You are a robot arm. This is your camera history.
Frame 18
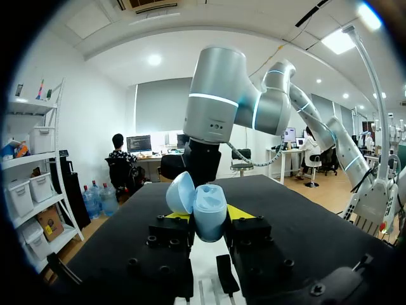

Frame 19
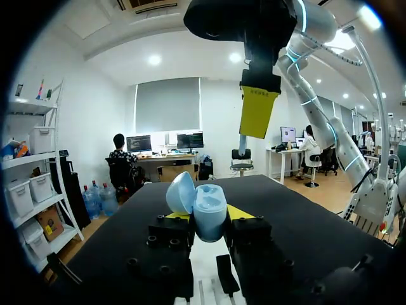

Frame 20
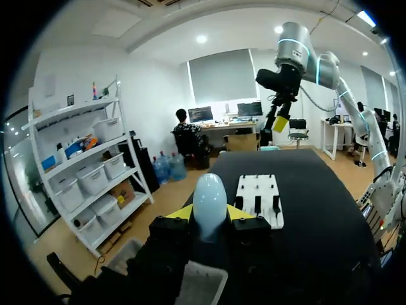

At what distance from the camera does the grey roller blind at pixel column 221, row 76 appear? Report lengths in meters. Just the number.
2.73

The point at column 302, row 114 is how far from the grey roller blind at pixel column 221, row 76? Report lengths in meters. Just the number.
2.06

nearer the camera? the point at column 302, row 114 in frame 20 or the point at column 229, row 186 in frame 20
point at column 229, row 186 in frame 20

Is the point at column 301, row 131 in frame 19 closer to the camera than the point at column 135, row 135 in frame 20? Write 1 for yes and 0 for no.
0

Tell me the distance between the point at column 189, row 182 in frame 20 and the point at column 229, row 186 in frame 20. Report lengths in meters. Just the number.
1.64

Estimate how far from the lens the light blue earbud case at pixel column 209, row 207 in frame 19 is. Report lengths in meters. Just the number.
0.09

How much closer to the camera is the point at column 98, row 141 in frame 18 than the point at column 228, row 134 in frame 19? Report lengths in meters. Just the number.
1.11

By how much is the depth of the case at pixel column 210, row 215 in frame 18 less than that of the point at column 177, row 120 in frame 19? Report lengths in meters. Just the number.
2.71

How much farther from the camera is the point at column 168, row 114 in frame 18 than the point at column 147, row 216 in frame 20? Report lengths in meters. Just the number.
1.35

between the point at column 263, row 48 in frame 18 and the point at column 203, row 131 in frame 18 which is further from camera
point at column 263, row 48 in frame 18

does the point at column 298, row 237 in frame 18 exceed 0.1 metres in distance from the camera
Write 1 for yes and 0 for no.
1

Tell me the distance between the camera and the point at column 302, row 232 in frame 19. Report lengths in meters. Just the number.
0.22

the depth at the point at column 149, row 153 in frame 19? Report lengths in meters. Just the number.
2.49

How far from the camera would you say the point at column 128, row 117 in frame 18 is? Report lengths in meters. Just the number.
2.71

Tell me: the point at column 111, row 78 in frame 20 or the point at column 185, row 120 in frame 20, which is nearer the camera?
point at column 111, row 78 in frame 20

